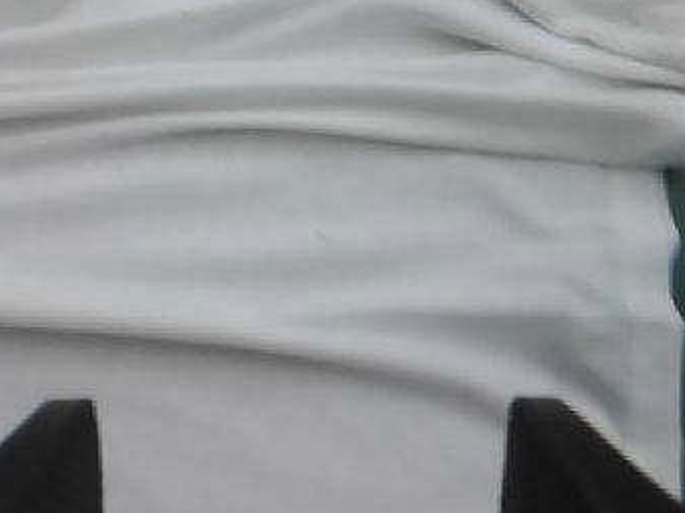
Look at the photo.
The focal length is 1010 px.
> Who's farther from the camera here, the spot at pixel (x=579, y=113) or the spot at pixel (x=201, y=452)?
spot at pixel (x=579, y=113)
> Calculate the distance from the spot at pixel (x=510, y=142) to the spot at pixel (x=479, y=422). I need it in cm. Just the number.
11.5
> How far is the spot at pixel (x=514, y=35) from where the picture was taken in cm? Just the number.
42.5
